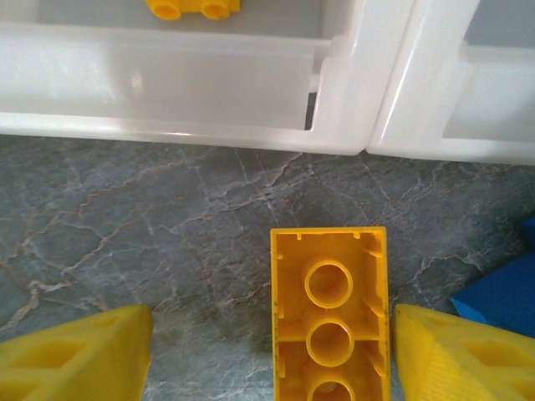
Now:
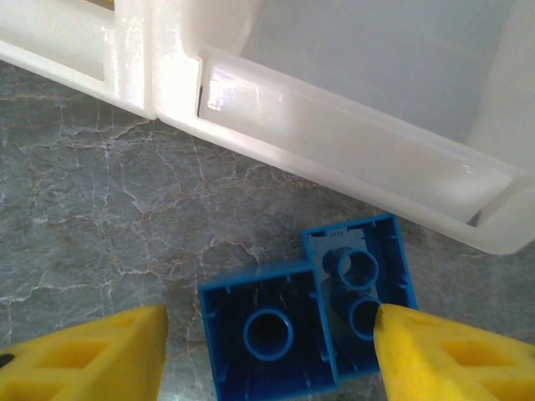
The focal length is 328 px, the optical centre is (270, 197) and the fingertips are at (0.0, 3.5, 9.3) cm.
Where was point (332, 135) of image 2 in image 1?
out of view
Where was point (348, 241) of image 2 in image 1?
out of view
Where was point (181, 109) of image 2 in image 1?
[420, 135]
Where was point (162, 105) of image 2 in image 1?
[382, 135]
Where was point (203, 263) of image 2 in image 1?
[421, 290]
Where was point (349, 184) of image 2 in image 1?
out of view
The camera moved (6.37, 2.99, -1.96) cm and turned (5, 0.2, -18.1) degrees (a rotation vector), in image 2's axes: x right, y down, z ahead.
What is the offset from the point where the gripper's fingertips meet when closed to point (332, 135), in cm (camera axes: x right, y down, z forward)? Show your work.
In image 1: out of view, so can't triangulate
Depth ≈ 9.3 cm
Right of the camera = (x - centre x) * depth / focal length = (332 - 270) * 9.3 / 328 = 1.8 cm
Down from the camera = (y - centre y) * depth / focal length = (135 - 197) * 9.3 / 328 = -1.8 cm
From the fingertips = (right, down, depth) - fingertips = (1.8, -1.8, 9.3) - (0.0, 3.5, 9.3) = (1.8, -5.3, 0.0) cm
If I closed now, would that point be between the fingertips? no
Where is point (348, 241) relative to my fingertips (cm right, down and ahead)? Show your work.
In image 1: out of view, so can't triangulate
Depth ≈ 12.1 cm
Right of the camera = (x - centre x) * depth / focal length = (348 - 270) * 12.1 / 328 = 2.9 cm
Down from the camera = (y - centre y) * depth / focal length = (241 - 197) * 12.1 / 328 = 1.6 cm
From the fingertips = (right, down, depth) - fingertips = (2.9, 1.6, 12.1) - (0.0, 3.5, 9.3) = (2.9, -1.9, 2.8) cm
If I closed now, would that point be between the fingertips? no
